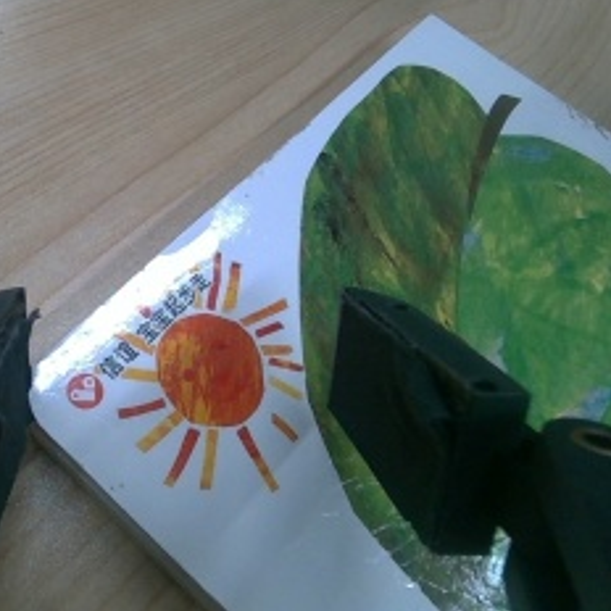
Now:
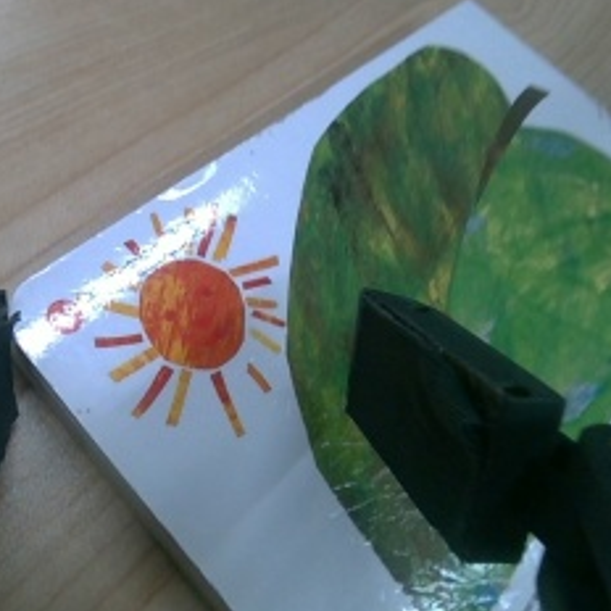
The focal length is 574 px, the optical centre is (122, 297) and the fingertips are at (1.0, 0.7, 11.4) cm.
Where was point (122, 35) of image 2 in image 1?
[108, 82]
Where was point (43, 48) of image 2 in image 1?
[31, 101]
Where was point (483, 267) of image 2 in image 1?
[485, 282]
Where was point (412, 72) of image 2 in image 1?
[388, 94]
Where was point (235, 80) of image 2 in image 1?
[221, 119]
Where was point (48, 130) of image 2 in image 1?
[39, 182]
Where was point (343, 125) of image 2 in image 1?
[330, 155]
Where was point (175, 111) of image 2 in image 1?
[162, 154]
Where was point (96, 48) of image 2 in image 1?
[82, 97]
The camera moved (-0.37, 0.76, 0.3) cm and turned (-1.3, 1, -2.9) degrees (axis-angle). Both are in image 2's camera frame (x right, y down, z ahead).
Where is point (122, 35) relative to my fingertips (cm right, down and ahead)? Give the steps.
Match in image 1: (108, 82)
Lens distortion: small
Corrected for the turn = (108, 82) rotated by (1.3, -1, 2.9) degrees = (109, 66)
Parallax in y = 66 - 35 = 31 px
Pixels from centre = 66 - 297 = -231 px
Depth = (focal length · move down - pixels from centre · move ahead) / parallax = (574 · 0.76 - (-231) · 0.3) / 31 = (436.24 - (-69.3)) / 31 = 505.54 / 31 = 16.3 cm
Right of the camera = (x - centre x) · depth / focal length = (122 - 122) · 16.3 / 574 = 0.0 cm
Down from the camera = (y - centre y) · depth / focal length = (35 - 297) · 16.3 / 574 = -7.4 cm
From the fingertips = (right, down, depth) - fingertips = (0.0, -7.4, 16.3) - (1.0, 0.7, 11.4) = (-1.0, -8.1, 4.9) cm
Between the fingers? no
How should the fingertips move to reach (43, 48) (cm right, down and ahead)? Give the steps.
Match in image 1: (31, 101)
Lens distortion: small
Corrected for the turn = (31, 101) rotated by (1.3, -1, 2.9) degrees = (30, 81)
Parallax in y = 81 - 48 = 33 px
Pixels from centre = 81 - 297 = -216 px
Depth = (focal length · move down - pixels from centre · move ahead) / parallax = (574 · 0.76 - (-216) · 0.3) / 33 = (436.24 - (-64.8)) / 33 = 501.04 / 33 = 15.2 cm
Right of the camera = (x - centre x) · depth / focal length = (43 - 122) · 15.2 / 574 = -2.1 cm
Down from the camera = (y - centre y) · depth / focal length = (48 - 297) · 15.2 / 574 = -6.6 cm
From the fingertips = (right, down, depth) - fingertips = (-2.1, -6.6, 15.2) - (1.0, 0.7, 11.4) = (-3.1, -7.3, 3.8) cm
Between the fingers? no
